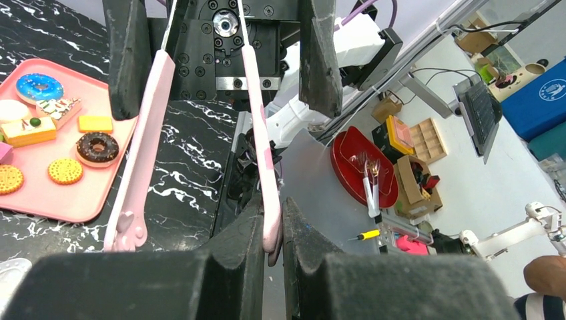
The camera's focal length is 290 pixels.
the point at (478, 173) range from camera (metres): 2.15
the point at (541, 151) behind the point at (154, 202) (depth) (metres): 1.38
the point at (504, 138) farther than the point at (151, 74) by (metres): 1.98
